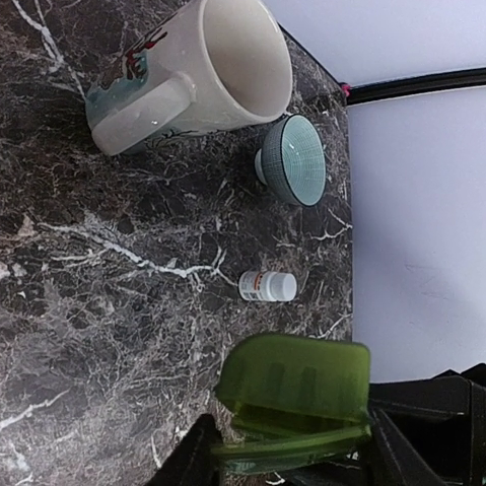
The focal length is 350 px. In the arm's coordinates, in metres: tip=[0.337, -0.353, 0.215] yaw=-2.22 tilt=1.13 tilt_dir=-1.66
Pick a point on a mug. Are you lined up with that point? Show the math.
Mug: at (210, 72)
Spot straight below the gripper: (38, 339)
Error right in the picture ~ 0.026 m
Error up in the picture ~ 0.144 m
Picture right, in the arm's axes = (cos(yaw), sin(yaw)) = (cos(-2.22), sin(-2.22)) = (-0.605, -0.797)
Picture up, in the arm's axes = (-sin(yaw), cos(yaw)) = (0.797, -0.605)
Move = error right * picture right + error up * picture up = 0.026 * (-0.605, -0.797) + 0.144 * (0.797, -0.605) = (0.099, -0.108) m
New position = tip + move = (0.337, -0.353) + (0.099, -0.108) = (0.436, -0.461) m
Distance to move = sqrt(0.099**2 + (-0.108)**2) = 0.147 m
Lined up (within 0.02 m)? 0.147 >= 0.02, so no
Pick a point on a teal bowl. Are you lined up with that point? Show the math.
Teal bowl: at (283, 174)
Spot straight below the gripper: (38, 339)
Error right in the picture ~ 0.224 m
Error up in the picture ~ 0.150 m
Picture right, in the arm's axes = (cos(yaw), sin(yaw)) = (cos(-2.22), sin(-2.22)) = (-0.605, -0.797)
Picture up, in the arm's axes = (-sin(yaw), cos(yaw)) = (0.797, -0.605)
Move = error right * picture right + error up * picture up = 0.224 * (-0.605, -0.797) + 0.150 * (0.797, -0.605) = (-0.016, -0.269) m
New position = tip + move = (0.337, -0.353) + (-0.016, -0.269) = (0.321, -0.622) m
Distance to move = sqrt((-0.016)**2 + (-0.269)**2) = 0.269 m
Lined up (within 0.02 m)? 0.269 >= 0.02, so no
